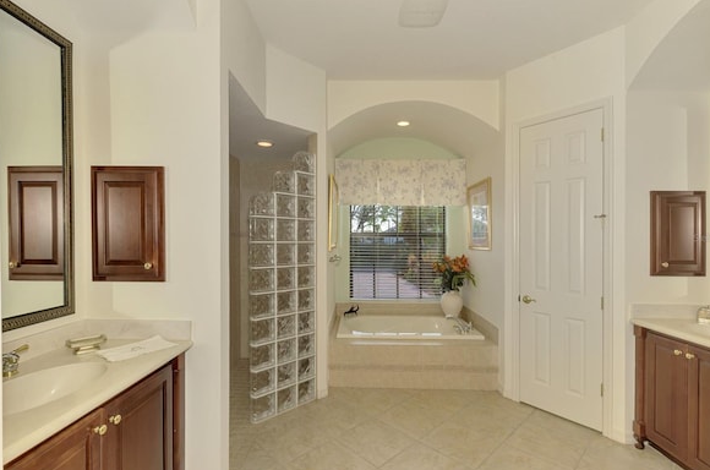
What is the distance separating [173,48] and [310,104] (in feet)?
4.37

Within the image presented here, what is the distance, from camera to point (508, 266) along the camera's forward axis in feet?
10.0

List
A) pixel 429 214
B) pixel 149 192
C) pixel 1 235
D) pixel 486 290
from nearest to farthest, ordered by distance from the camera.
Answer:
pixel 1 235, pixel 149 192, pixel 486 290, pixel 429 214

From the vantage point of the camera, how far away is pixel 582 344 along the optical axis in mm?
2637

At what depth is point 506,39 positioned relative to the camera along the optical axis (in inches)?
102

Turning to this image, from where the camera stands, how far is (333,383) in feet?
10.5

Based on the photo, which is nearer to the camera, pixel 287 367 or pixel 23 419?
pixel 23 419

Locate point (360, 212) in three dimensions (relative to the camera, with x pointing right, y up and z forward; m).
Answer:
(0.06, 0.29, 4.53)

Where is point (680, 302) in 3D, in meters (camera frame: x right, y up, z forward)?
(2.19, -0.46, 2.41)

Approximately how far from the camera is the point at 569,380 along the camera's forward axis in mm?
2700

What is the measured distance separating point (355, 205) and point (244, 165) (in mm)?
1389

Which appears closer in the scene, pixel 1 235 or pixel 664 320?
pixel 1 235

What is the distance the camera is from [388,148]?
14.5ft

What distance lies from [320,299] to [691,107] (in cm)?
302

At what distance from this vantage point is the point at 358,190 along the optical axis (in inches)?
164

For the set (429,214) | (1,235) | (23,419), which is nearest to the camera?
(23,419)

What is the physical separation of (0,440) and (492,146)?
143 inches

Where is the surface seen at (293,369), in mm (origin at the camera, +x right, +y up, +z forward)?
(-509, -1095, 2810)

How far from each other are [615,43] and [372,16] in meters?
1.70

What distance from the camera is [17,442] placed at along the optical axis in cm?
87

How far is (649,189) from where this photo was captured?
2.43m

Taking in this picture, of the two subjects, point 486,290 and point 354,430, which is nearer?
point 354,430

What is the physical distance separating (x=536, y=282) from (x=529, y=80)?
5.47 feet
